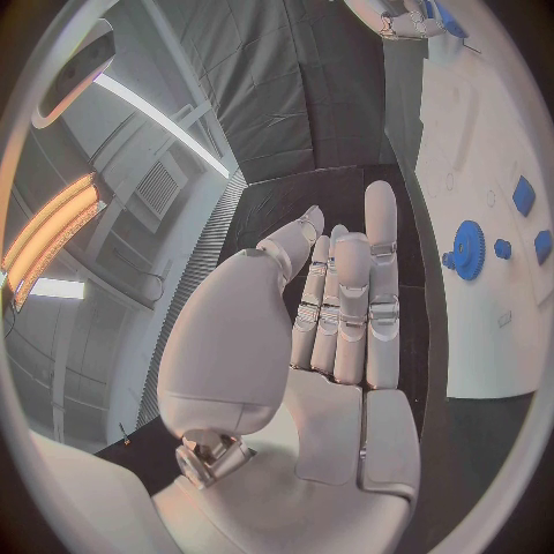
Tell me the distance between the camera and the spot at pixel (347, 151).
100.0 cm.

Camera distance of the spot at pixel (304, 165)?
122.4 cm.

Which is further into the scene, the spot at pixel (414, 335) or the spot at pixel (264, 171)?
The spot at pixel (264, 171).

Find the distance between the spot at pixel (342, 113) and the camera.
81.3 cm.

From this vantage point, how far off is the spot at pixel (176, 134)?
107.4 cm.

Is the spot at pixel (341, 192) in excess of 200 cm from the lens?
No.

